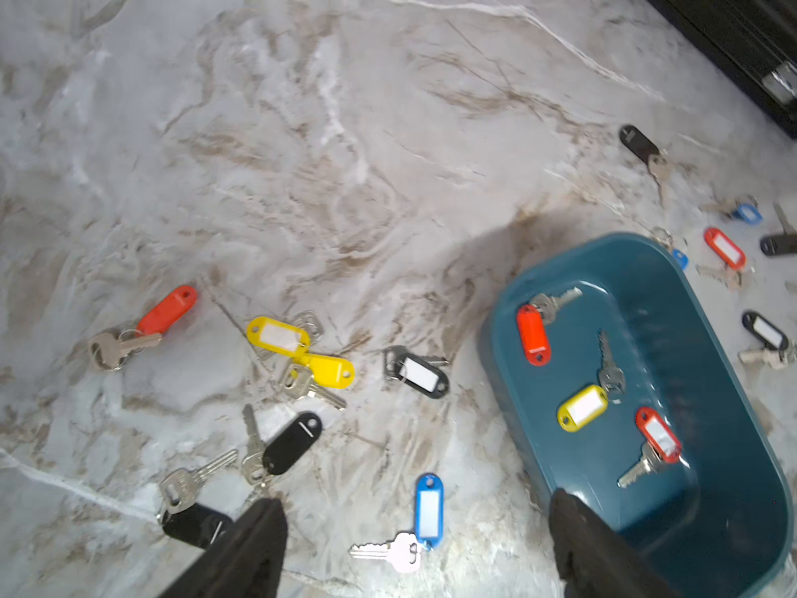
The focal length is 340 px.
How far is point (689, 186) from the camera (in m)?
0.355
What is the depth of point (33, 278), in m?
0.251
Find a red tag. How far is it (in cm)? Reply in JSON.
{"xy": [170, 309], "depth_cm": 25.5}
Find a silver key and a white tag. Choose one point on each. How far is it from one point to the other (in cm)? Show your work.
Silver key: at (299, 386), depth ≈ 26.2 cm
White tag: at (415, 373), depth ≈ 27.6 cm
Difference in the image plane ≈ 8.8 cm
Depth difference = 27.6 - 26.2 = 1.4 cm
Distance = √(difference in the image plane² + depth difference²) = √(8.8² + 1.4²) = 8.9 cm
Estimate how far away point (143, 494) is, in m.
0.238
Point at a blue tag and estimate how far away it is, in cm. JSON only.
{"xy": [429, 507], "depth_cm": 26.0}
